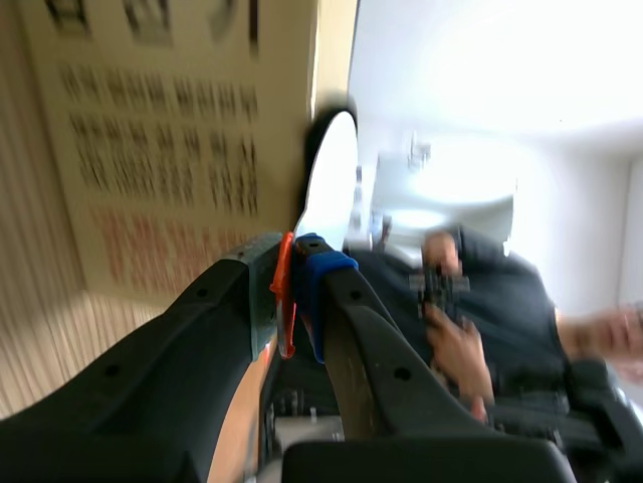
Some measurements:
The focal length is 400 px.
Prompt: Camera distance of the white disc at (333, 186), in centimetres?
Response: 15cm

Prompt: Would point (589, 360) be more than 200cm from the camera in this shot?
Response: no

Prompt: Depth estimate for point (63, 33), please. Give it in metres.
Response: 0.13m

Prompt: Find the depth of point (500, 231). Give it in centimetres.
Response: 259cm

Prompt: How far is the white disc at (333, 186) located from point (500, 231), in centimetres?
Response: 270cm

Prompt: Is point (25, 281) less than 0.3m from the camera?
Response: yes

